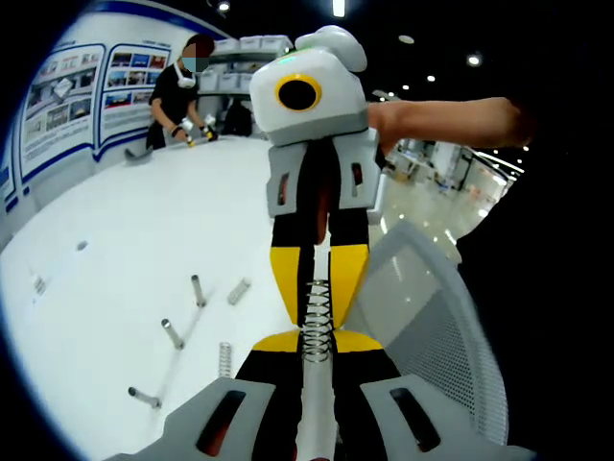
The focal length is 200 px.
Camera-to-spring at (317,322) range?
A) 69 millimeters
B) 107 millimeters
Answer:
B)
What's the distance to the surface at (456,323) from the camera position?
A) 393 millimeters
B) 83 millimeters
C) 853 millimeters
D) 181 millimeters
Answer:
D)
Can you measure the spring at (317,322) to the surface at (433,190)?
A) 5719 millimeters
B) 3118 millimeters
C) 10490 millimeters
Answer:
A)
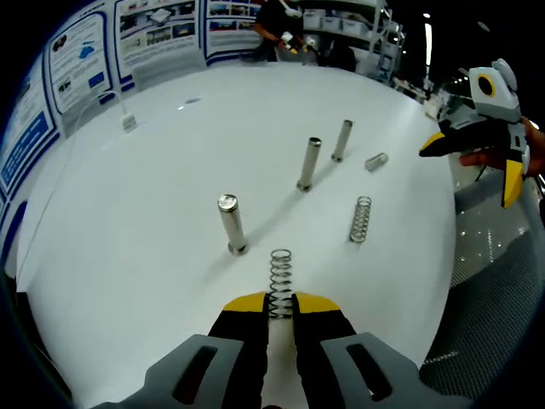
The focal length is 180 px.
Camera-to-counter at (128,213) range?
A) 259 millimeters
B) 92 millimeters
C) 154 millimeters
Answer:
C)
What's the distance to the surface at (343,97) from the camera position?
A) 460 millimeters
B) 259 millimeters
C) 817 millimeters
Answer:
A)
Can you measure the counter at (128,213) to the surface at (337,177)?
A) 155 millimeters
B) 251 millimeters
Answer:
B)
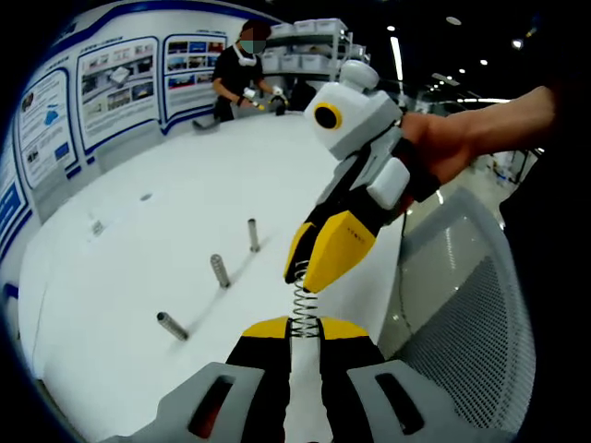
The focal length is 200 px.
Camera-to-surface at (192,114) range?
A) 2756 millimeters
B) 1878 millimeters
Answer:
B)
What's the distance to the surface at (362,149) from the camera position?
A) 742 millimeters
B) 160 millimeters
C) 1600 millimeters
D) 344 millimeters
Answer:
B)
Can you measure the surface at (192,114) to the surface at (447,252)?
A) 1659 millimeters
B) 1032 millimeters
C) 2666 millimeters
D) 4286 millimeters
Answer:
C)
